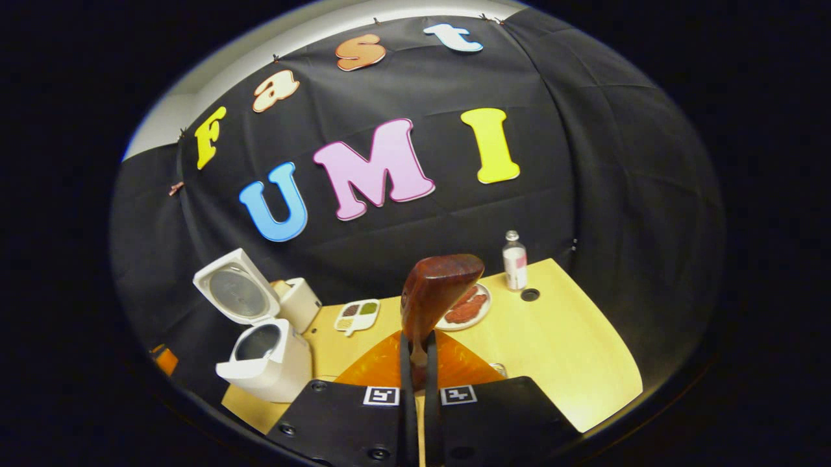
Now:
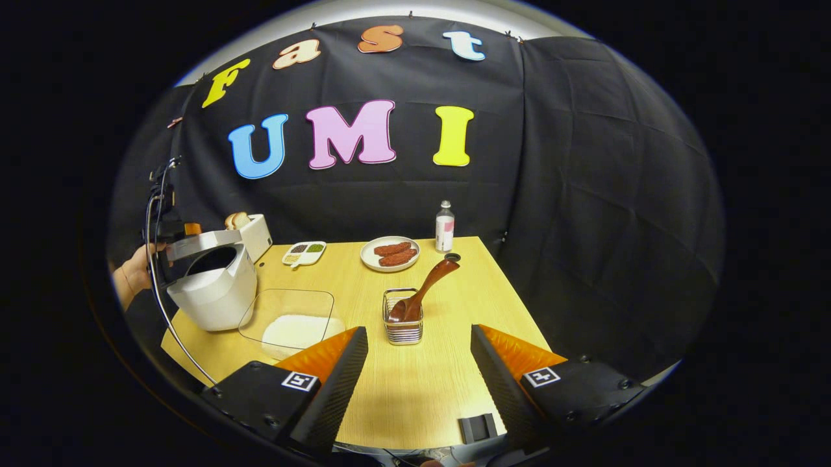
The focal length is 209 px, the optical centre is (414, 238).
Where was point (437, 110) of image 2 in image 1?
[463, 117]
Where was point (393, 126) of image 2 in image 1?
[419, 149]
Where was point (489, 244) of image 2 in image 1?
[561, 261]
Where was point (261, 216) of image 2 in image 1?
[301, 281]
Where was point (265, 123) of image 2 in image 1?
[272, 177]
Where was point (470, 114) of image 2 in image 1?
[501, 113]
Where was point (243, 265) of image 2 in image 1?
[290, 347]
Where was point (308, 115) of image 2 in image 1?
[316, 158]
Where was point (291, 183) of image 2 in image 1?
[325, 239]
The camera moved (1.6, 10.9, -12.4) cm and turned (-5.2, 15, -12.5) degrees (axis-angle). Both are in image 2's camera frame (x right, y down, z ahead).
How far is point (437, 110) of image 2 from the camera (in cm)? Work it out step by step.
In image 1: (463, 117)
Lens distortion: too large to triangulate
Estimated depth ≈ 69.0 cm
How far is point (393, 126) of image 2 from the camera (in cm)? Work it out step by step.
In image 1: (419, 149)
Lens distortion: too large to triangulate
Estimated depth ≈ 70.8 cm
